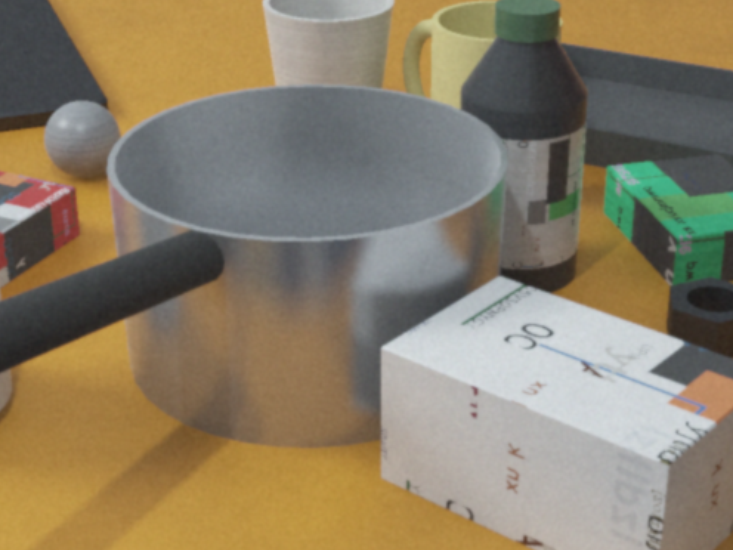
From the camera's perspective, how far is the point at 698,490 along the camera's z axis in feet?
1.809

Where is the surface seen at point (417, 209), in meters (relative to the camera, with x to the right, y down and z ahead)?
(0.024, -0.031, 0.754)

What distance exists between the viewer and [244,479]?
2.043 feet

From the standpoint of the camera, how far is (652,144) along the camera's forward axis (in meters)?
0.877

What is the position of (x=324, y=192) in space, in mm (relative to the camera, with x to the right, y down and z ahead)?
(-21, -40, 769)

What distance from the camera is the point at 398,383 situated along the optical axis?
0.596 m

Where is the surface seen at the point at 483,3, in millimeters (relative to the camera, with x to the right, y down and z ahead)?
(64, -148, 866)

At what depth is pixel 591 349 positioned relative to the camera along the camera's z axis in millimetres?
592

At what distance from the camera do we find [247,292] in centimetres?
61.1

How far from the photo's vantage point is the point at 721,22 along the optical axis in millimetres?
1127

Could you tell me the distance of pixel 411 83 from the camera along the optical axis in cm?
90.1

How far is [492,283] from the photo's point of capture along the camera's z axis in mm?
640
